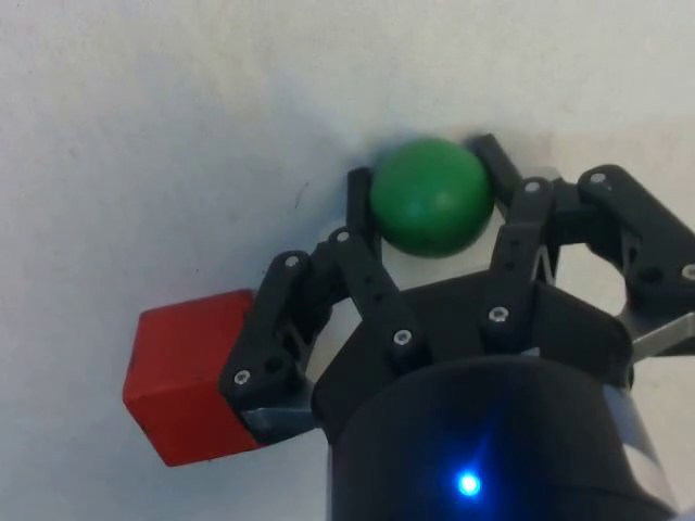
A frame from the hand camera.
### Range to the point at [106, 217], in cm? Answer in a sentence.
The range from the camera to the point at [106, 217] is 26.0 cm.

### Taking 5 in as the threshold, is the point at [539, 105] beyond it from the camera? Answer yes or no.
yes

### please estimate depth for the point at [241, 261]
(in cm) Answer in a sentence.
Looking through the camera, the point at [241, 261] is about 27.9 cm away.

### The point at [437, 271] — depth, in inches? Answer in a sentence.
The range from the camera to the point at [437, 271] is 11.5 in.

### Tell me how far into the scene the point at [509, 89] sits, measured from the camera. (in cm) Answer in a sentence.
The distance between the lens and the point at [509, 89] is 23.9 cm.

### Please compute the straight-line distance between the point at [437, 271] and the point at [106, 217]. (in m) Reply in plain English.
Straight-line distance, the point at [437, 271] to the point at [106, 217]: 0.139 m.

